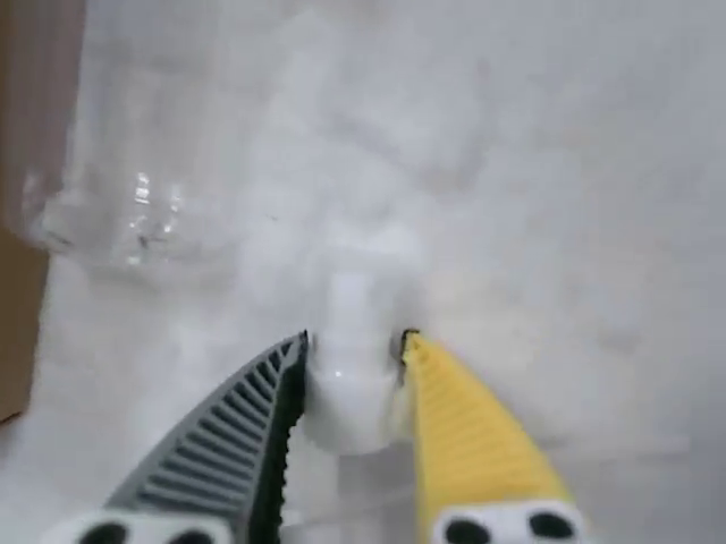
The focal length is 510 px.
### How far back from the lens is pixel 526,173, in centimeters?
approximately 11.5 cm

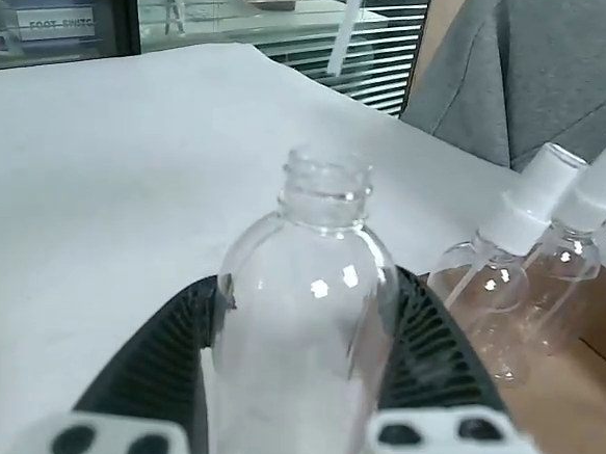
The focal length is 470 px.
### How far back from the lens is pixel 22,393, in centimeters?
approximately 23.6 cm

